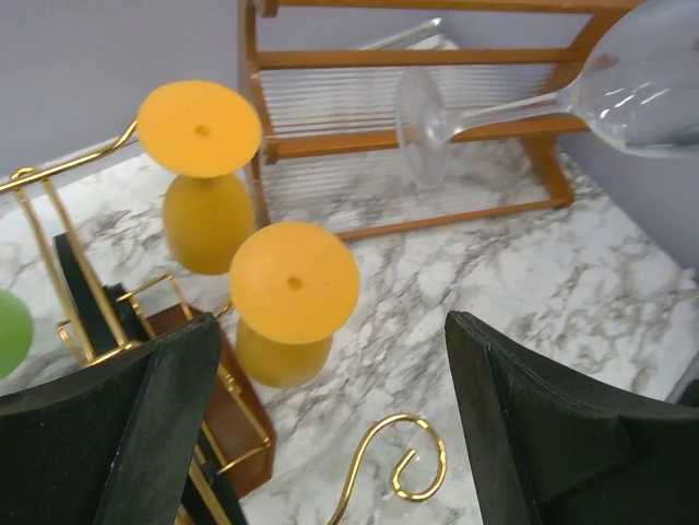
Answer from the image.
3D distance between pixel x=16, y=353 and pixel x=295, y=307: 0.254 m.
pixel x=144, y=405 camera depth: 0.093 m.
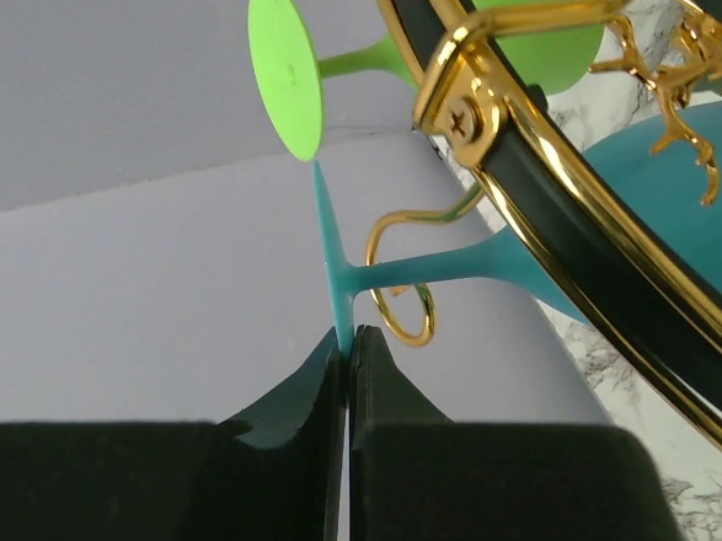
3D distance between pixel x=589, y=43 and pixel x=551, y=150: 0.225 m.
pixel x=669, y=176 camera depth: 0.128 m.
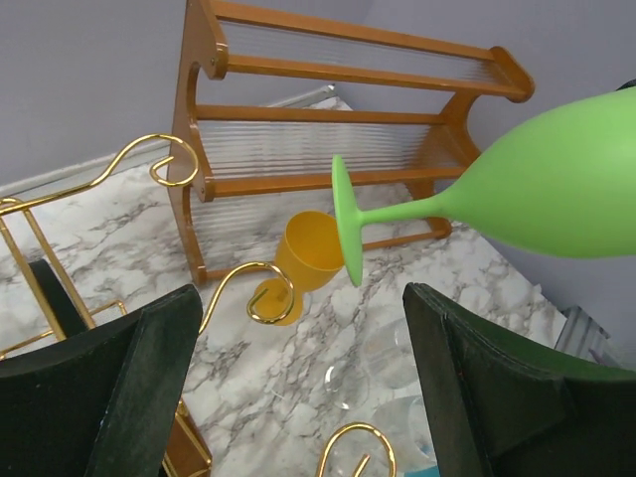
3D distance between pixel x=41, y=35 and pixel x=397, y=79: 0.392 m.
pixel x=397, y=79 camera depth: 0.452 m.
